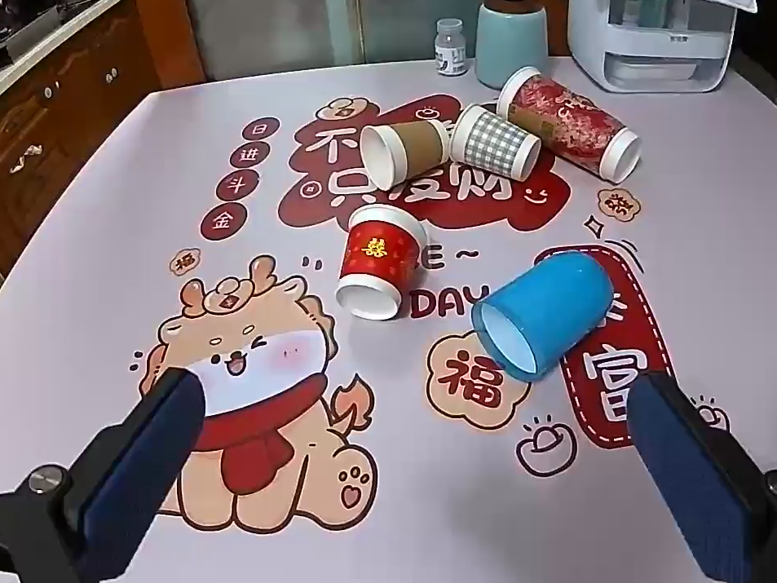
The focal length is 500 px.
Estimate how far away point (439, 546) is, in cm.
28.4
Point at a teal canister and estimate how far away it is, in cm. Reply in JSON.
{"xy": [511, 38], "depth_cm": 67.7}
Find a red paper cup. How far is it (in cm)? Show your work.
Position in the image: (378, 271)
Edges: (370, 320), (393, 206)
Apparent size = √((393 - 370)² + (320 - 206)²) = 116 px
Actual size ≈ 9.9 cm
Depth = focal length × actual size / apparent size = 500 × 9.9 / 116 = 42.7 cm
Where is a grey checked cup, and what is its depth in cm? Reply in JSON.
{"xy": [495, 150], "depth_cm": 54.5}
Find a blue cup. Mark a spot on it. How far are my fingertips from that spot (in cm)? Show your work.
Where the fingertips would meet: at (409, 362), depth ≈ 13.1 cm
Blue cup: at (541, 317), depth ≈ 35.1 cm
Forward = object depth - fingertip depth = 35.1 - 13.1 = 22.0 cm
Right of the fingertips ≈ 9.5 cm
Down from the fingertips ≈ 2.7 cm
Total distance = √(forward² + right² + down²) = √(22.0² + 9.5² + 2.7²) = 24.1 cm
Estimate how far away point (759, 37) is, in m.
2.498
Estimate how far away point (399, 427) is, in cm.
35.5
